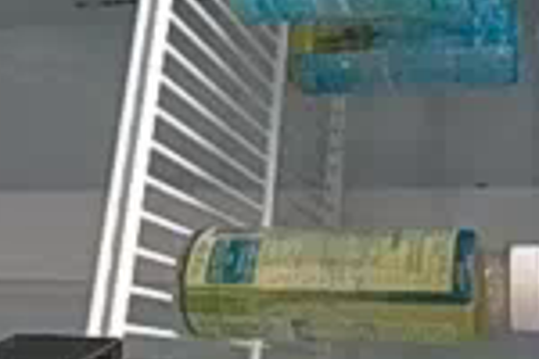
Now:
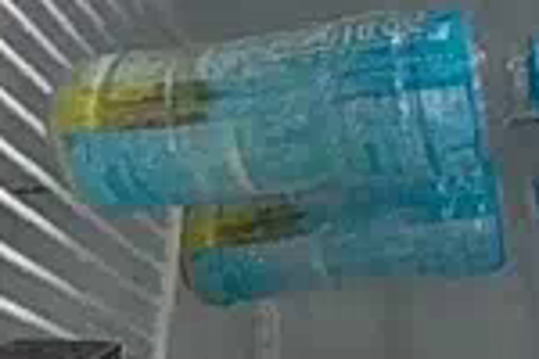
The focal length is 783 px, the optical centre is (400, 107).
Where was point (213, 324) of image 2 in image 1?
[306, 109]
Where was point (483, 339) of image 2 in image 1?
[498, 139]
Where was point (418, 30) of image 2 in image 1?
out of view
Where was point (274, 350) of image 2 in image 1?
[341, 134]
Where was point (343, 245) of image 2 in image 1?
[403, 58]
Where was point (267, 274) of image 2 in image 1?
[348, 74]
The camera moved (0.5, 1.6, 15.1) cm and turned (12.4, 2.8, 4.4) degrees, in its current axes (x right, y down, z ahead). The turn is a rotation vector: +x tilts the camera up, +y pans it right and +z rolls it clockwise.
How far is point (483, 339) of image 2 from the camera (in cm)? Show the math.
In image 1: (498, 139)
Lens distortion: small
Corrected for the turn = (498, 139) rotated by (-12.4, -2.8, -4.4) degrees = (471, 306)
Shift in y = 306 - 339 = -33 px
Pixels from centre = 306 - 107 = 199 px
Depth = (focal length * move down - pixels from centre * move ahead) / shift = (783 * 1.6 - 199 * 15.1) / (-33) = (1252.8 - 3004.9) / (-33) = -1752.1 / (-33) = 53.1 cm
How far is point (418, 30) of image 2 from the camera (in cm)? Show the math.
In image 1: out of view, so can't triangulate
Depth ≈ 28.8 cm
